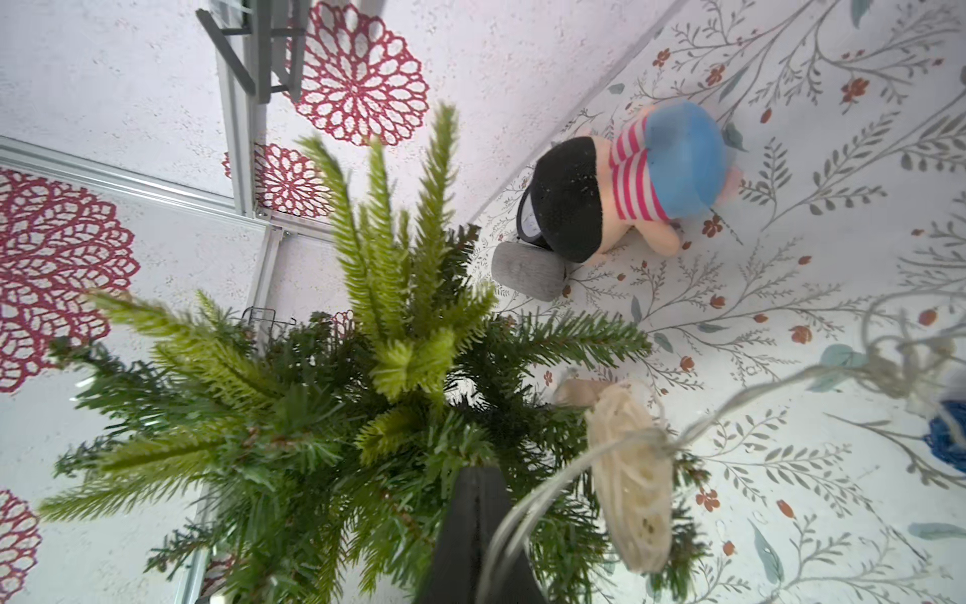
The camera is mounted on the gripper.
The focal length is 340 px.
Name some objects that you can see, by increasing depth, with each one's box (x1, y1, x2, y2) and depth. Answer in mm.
1. green artificial pine branch: [41, 107, 650, 604], 157 mm
2. doll with blue pants: [529, 102, 742, 263], 258 mm
3. gray metal bracket: [196, 0, 310, 104], 300 mm
4. gray fabric object: [491, 242, 566, 301], 435 mm

